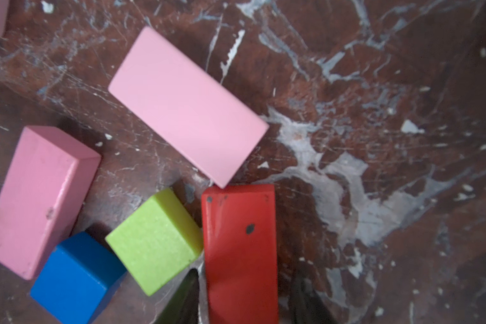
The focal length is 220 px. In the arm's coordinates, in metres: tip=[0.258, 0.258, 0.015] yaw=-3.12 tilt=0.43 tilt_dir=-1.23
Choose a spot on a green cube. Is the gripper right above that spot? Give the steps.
Green cube: at (154, 241)
Where the gripper would land: (240, 279)
Error right in the picture ≈ -0.034 m
Error up in the picture ≈ 0.018 m
Picture right, in the arm's axes = (cos(yaw), sin(yaw)) = (cos(-3.12), sin(-3.12)) = (-1.000, -0.022)
Picture up, in the arm's axes = (-sin(yaw), cos(yaw)) = (0.022, -1.000)
Move = error right × picture right + error up × picture up = -0.034 × (-1.000, -0.022) + 0.018 × (0.022, -1.000) = (0.034, -0.017) m
New position = tip + move = (0.258, 0.258) + (0.034, -0.017) = (0.292, 0.241) m
Distance to move = √(0.034² + (-0.017)²) = 0.038 m
Lined up (within 0.02 m)? 0.038 ≥ 0.02, so no
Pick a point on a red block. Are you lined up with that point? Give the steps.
Red block: at (240, 261)
Where the gripper would land: (240, 279)
Error right in the picture ≈ 0.001 m
Error up in the picture ≈ 0.013 m
Picture right, in the arm's axes = (cos(yaw), sin(yaw)) = (cos(-3.12), sin(-3.12)) = (-1.000, -0.022)
Picture up, in the arm's axes = (-sin(yaw), cos(yaw)) = (0.022, -1.000)
Move = error right × picture right + error up × picture up = 0.001 × (-1.000, -0.022) + 0.013 × (0.022, -1.000) = (-0.001, -0.013) m
New position = tip + move = (0.258, 0.258) + (-0.001, -0.013) = (0.257, 0.245) m
Distance to move = √((-0.001)² + (-0.013)²) = 0.013 m
Lined up (within 0.02 m)? 0.013 < 0.02, so yes
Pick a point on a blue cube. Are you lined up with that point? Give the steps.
Blue cube: at (76, 281)
Where the gripper would land: (240, 279)
Error right in the picture ≈ -0.071 m
Error up in the picture ≈ 0.000 m
Picture right, in the arm's axes = (cos(yaw), sin(yaw)) = (cos(-3.12), sin(-3.12)) = (-1.000, -0.022)
Picture up, in the arm's axes = (-sin(yaw), cos(yaw)) = (0.022, -1.000)
Move = error right × picture right + error up × picture up = -0.071 × (-1.000, -0.022) + 0.000 × (0.022, -1.000) = (0.071, 0.002) m
New position = tip + move = (0.258, 0.258) + (0.071, 0.002) = (0.329, 0.260) m
Distance to move = √(0.071² + 0.002²) = 0.071 m
Lined up (within 0.02 m)? 0.071 ≥ 0.02, so no
